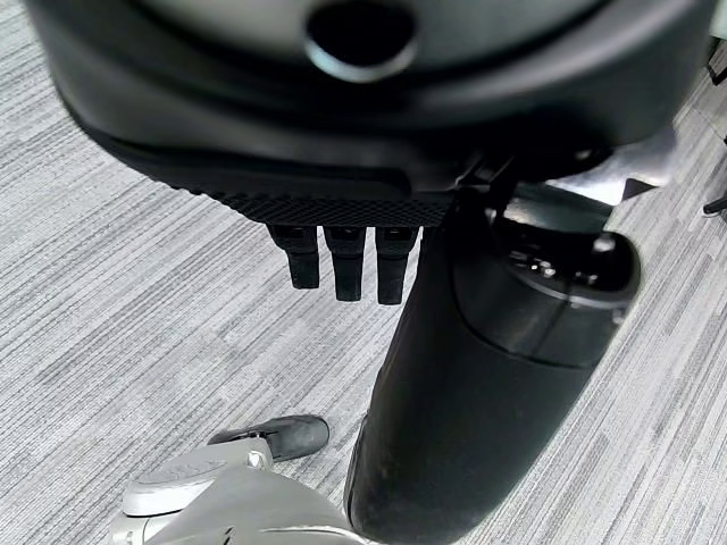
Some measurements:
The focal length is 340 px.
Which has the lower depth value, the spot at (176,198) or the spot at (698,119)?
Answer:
The spot at (176,198).
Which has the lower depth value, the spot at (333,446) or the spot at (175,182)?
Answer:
The spot at (175,182).
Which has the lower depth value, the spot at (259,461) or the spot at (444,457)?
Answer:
The spot at (444,457).
